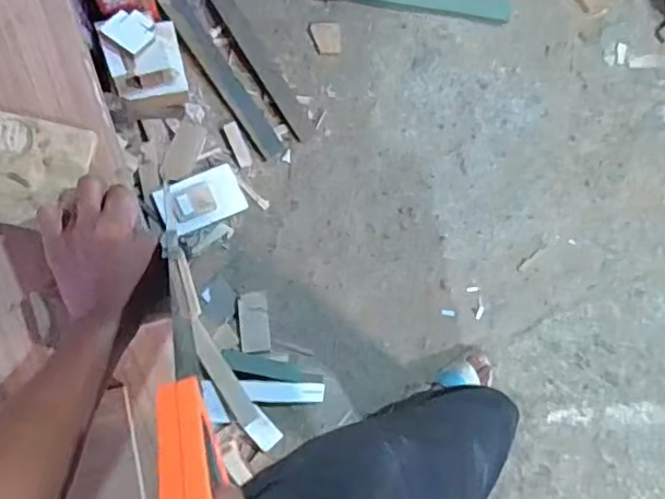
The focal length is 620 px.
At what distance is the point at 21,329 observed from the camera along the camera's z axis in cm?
55.1

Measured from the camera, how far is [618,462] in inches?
52.99

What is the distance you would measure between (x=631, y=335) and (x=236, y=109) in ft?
3.25

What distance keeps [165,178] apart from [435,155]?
0.57 metres

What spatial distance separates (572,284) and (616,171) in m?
0.28

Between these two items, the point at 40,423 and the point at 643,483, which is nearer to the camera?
the point at 40,423

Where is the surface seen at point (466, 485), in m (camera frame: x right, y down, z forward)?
(0.133, 0.233, 0.609)

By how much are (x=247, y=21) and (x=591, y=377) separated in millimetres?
1069

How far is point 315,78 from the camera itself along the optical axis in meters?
1.35

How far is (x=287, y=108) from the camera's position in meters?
1.34

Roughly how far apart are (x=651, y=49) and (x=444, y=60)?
1.587 ft

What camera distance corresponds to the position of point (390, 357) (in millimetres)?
1327

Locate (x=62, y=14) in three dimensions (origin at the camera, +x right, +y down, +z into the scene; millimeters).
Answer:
(-244, -212, 576)

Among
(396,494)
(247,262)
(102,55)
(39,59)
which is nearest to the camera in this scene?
(396,494)

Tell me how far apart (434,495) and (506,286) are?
869mm

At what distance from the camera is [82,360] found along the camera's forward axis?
17.21 inches

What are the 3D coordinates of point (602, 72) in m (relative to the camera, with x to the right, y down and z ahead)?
(0.615, -0.402, 1.410)

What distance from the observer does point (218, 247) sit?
1.28 meters

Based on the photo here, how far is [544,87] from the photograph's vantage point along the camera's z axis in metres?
1.39

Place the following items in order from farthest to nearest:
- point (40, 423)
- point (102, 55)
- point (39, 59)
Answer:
point (102, 55) → point (39, 59) → point (40, 423)

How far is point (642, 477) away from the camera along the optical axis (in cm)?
135.3

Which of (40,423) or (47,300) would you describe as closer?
(40,423)
